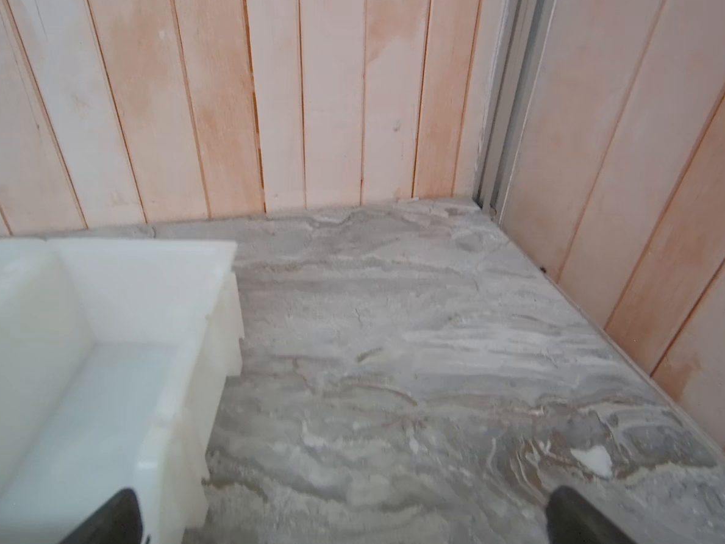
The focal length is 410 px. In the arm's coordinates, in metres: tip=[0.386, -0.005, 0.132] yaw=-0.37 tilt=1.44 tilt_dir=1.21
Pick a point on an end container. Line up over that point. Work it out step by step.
End container: pixel (8, 349)
Going straight down, the gripper lands: below the image
Error right in the image ≈ -0.173 m
Error up in the image ≈ 0.107 m
Image right, in the arm's axes = (cos(yaw), sin(yaw)) = (cos(-0.37), sin(-0.37)) = (0.932, -0.362)
Image up, in the arm's axes = (-sin(yaw), cos(yaw)) = (0.362, 0.932)
Move = error right * image right + error up * image up = -0.173 * (0.932, -0.362) + 0.107 * (0.362, 0.932) = (-0.123, 0.162) m
Target = tip + move = (0.386, -0.005) + (-0.123, 0.162) = (0.263, 0.157) m
Distance to move = sqrt((-0.123)^2 + 0.162^2) = 0.203 m
Lined up to begin with (within 0.02 m)? 0.203 >= 0.02, so no
